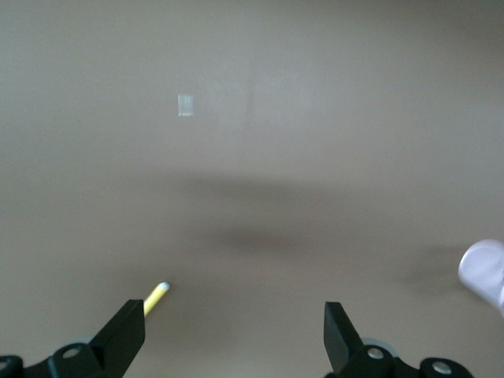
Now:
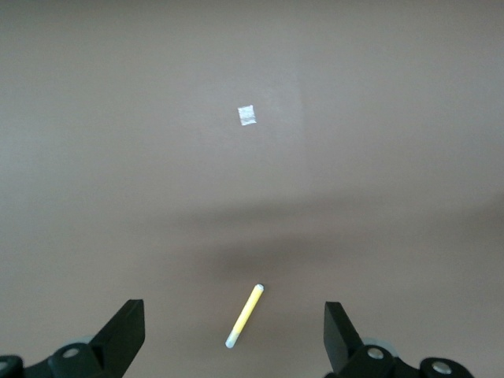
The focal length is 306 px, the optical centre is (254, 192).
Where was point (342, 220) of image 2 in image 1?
[264, 237]
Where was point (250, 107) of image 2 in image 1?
[191, 98]
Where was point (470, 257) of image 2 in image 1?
[382, 299]
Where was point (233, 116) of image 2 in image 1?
[171, 103]
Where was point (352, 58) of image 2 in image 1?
[309, 71]
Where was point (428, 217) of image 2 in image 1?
[350, 252]
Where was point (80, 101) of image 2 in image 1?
[2, 43]
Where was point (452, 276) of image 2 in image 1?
[361, 314]
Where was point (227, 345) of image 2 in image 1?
hidden
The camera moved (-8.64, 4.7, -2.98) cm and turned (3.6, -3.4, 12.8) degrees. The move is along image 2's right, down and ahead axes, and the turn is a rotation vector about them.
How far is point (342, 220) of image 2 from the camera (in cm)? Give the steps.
In image 1: (264, 237)
Lens distortion: small
Without the rotation = (264, 237) rotated by (-3.6, 3.4, -12.8) degrees = (294, 252)
Shift in x = 294 - 342 = -48 px
Pixels from centre = 294 - 254 = 40 px
Depth = (focal length · move right - pixels from centre · move ahead) / shift = (306 · (-8.64) - 40 · (-2.98)) / (-48) = (-2643.84 - (-119.2)) / (-48) = -2524.64 / (-48) = 52.6 cm
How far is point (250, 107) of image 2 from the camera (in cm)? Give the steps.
In image 1: (191, 98)
Lens distortion: small
Without the rotation = (191, 98) rotated by (-3.6, 3.4, -12.8) degrees = (194, 133)
Shift in x = 194 - 250 = -56 px
Pixels from centre = 194 - 254 = -60 px
Depth = (focal length · move right - pixels from centre · move ahead) / shift = (306 · (-8.64) - (-60) · (-2.98)) / (-56) = (-2643.84 - 178.8) / (-56) = -2822.64 / (-56) = 50.4 cm
